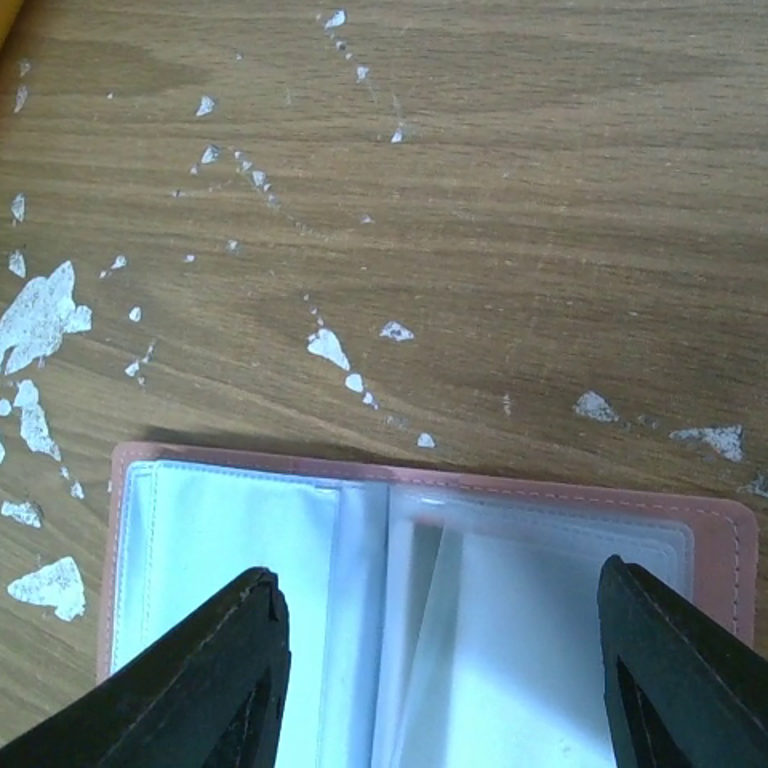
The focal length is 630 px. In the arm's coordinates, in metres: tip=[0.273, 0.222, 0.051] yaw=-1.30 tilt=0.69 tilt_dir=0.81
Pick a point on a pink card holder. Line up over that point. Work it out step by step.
Pink card holder: at (567, 512)
Where the gripper would land: (501, 571)
Gap right in the image ≈ 0.013 m
Gap up in the image ≈ 0.012 m
Image right, in the arm's axes = (cos(yaw), sin(yaw)) = (cos(-1.30), sin(-1.30)) = (0.267, -0.964)
Image up, in the arm's axes = (-sin(yaw), cos(yaw)) = (0.964, 0.267)
Move = gap right · image right + gap up · image up = 0.013 · (0.267, -0.964) + 0.012 · (0.964, 0.267) = (0.015, -0.009) m
New position = tip + move = (0.273, 0.222) + (0.015, -0.009) = (0.288, 0.213) m
Distance to move = √(0.015² + (-0.009)²) = 0.017 m
Lined up before moving (within 0.02 m)? 0.017 < 0.02, so yes
